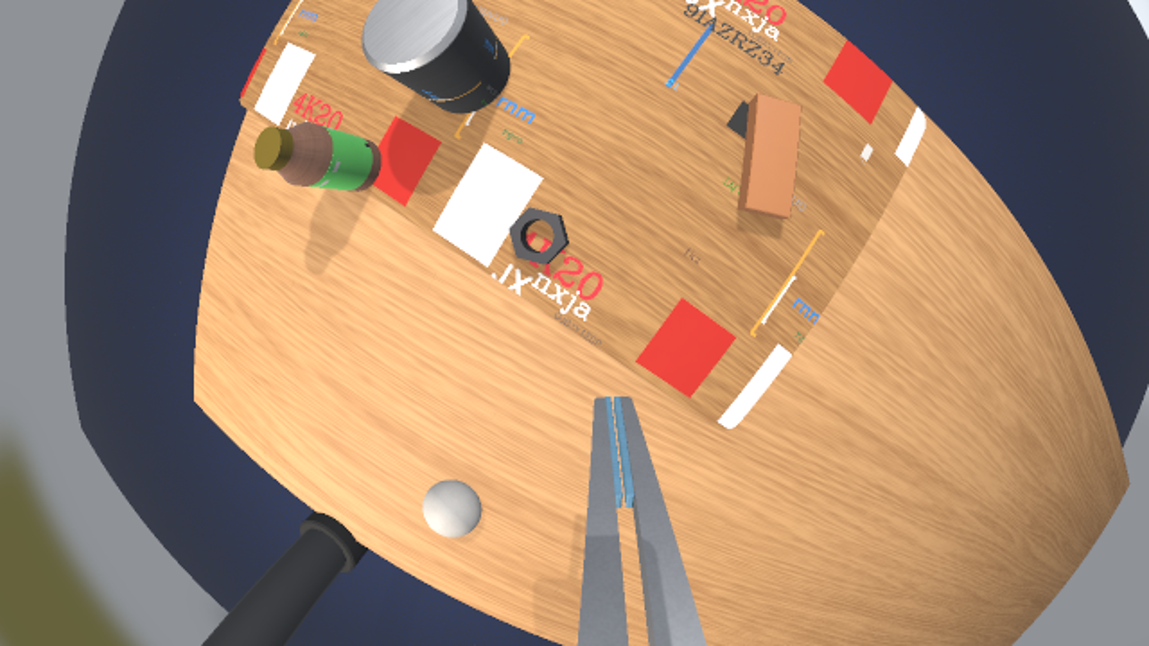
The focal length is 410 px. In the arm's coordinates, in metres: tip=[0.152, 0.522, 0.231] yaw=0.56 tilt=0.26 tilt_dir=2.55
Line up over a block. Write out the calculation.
Block: pixel (771, 157)
Spot straight below the gripper: (618, 300)
Error right in the picture ≈ 0.114 m
Error up in the picture ≈ 0.110 m
Picture right, in the arm's axes = (cos(yaw), sin(yaw)) = (cos(0.56), sin(0.56)) = (0.847, 0.531)
Picture up, in the arm's axes = (-sin(yaw), cos(yaw)) = (-0.531, 0.847)
Move = error right * picture right + error up * picture up = 0.114 * (0.847, 0.531) + 0.110 * (-0.531, 0.847) = (0.038, 0.154) m
New position = tip + move = (0.152, 0.522) + (0.038, 0.154) = (0.190, 0.676) m
Distance to move = sqrt(0.038^2 + 0.154^2) = 0.159 m
Lined up before moving (within 0.02 m)? 0.159 >= 0.02, so no
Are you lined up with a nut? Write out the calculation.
Nut: pixel (523, 239)
Spot straight below the gripper: (618, 300)
Error right in the picture ≈ -0.071 m
Error up in the picture ≈ 0.048 m
Picture right, in the arm's axes = (cos(yaw), sin(yaw)) = (cos(0.56), sin(0.56)) = (0.847, 0.531)
Picture up, in the arm's axes = (-sin(yaw), cos(yaw)) = (-0.531, 0.847)
Move = error right * picture right + error up * picture up = -0.071 * (0.847, 0.531) + 0.048 * (-0.531, 0.847) = (-0.086, 0.003) m
New position = tip + move = (0.152, 0.522) + (-0.086, 0.003) = (0.066, 0.525) m
Distance to move = sqrt((-0.086)^2 + 0.003^2) = 0.086 m
Lined up (within 0.02 m)? 0.086 >= 0.02, so no
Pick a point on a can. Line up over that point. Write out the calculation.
Can: pixel (438, 51)
Spot straight below the gripper: (618, 300)
Error right in the picture ≈ -0.097 m
Error up in the picture ≈ 0.163 m
Picture right, in the arm's axes = (cos(yaw), sin(yaw)) = (cos(0.56), sin(0.56)) = (0.847, 0.531)
Picture up, in the arm's axes = (-sin(yaw), cos(yaw)) = (-0.531, 0.847)
Move = error right * picture right + error up * picture up = -0.097 * (0.847, 0.531) + 0.163 * (-0.531, 0.847) = (-0.169, 0.087) m
New position = tip + move = (0.152, 0.522) + (-0.169, 0.087) = (-0.017, 0.609) m
Distance to move = sqrt((-0.169)^2 + 0.087^2) = 0.190 m
Lined up before moving (within 0.02 m)? 0.190 >= 0.02, so no
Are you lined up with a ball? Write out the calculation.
Ball: pixel (451, 508)
Spot straight below the gripper: (618, 300)
Error right in the picture ≈ -0.142 m
Error up in the picture ≈ -0.177 m
Picture right, in the arm's axes = (cos(yaw), sin(yaw)) = (cos(0.56), sin(0.56)) = (0.847, 0.531)
Picture up, in the arm's axes = (-sin(yaw), cos(yaw)) = (-0.531, 0.847)
Move = error right * picture right + error up * picture up = -0.142 * (0.847, 0.531) + (-0.177) * (-0.531, 0.847) = (-0.026, -0.225) m
New position = tip + move = (0.152, 0.522) + (-0.026, -0.225) = (0.126, 0.297) m
Distance to move = sqrt((-0.026)^2 + (-0.225)^2) = 0.226 m
Lined up (within 0.02 m)? 0.226 >= 0.02, so no
